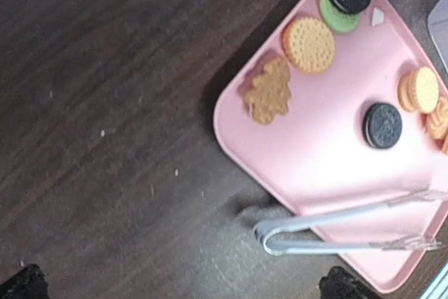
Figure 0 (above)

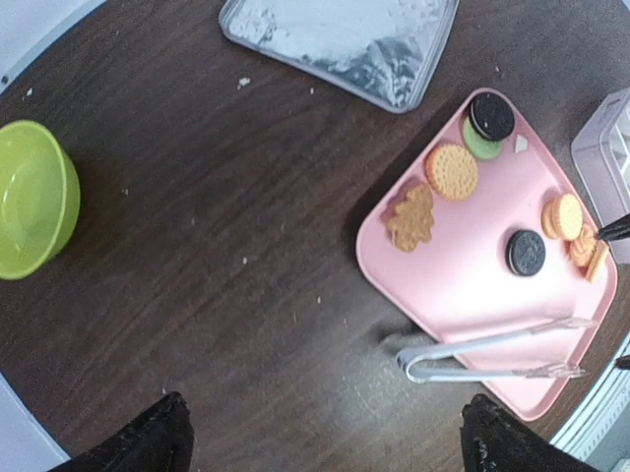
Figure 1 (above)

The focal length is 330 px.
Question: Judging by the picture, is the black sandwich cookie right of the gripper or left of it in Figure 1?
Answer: right

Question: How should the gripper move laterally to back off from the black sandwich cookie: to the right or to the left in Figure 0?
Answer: left

